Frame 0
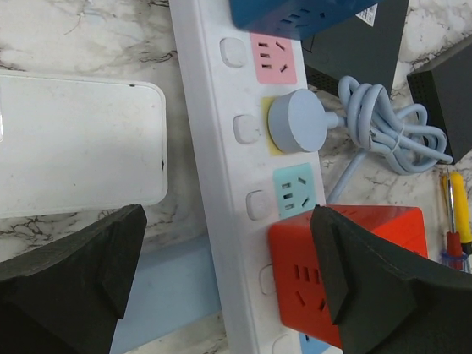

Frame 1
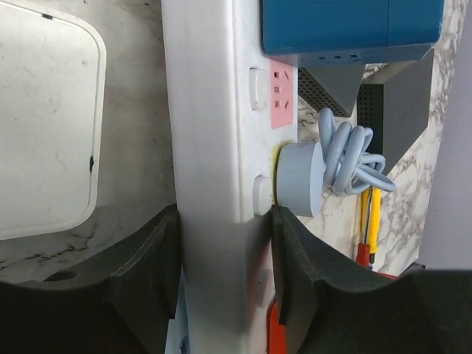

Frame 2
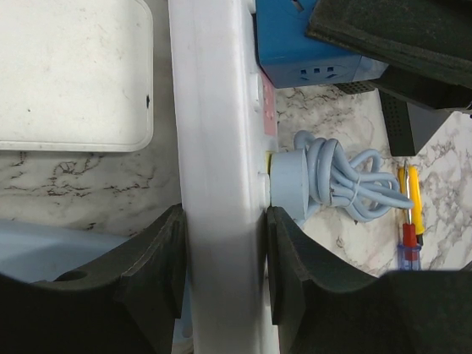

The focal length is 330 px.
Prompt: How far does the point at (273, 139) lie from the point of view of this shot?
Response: 17.0 cm.

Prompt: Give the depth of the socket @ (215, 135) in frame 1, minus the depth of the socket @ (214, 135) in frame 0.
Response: -5.4 cm.

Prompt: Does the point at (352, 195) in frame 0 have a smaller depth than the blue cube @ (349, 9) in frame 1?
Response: Nope.

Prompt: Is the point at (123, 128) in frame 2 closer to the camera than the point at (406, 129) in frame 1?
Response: Yep.

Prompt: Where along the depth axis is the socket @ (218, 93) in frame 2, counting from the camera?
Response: 12.5 cm.

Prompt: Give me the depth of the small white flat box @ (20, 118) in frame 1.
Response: 9.6 cm.

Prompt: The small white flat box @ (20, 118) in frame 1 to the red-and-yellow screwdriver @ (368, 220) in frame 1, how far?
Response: 34.6 cm.

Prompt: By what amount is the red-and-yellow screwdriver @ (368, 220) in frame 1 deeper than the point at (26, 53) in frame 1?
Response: 27.0 cm.

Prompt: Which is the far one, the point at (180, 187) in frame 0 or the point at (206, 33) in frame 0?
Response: The point at (180, 187) in frame 0.

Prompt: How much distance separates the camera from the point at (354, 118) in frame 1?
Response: 31.1 cm.

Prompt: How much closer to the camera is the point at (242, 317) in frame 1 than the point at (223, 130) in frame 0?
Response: 4.2 cm.

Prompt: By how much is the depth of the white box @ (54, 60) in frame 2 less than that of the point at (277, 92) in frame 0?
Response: 7.2 cm.

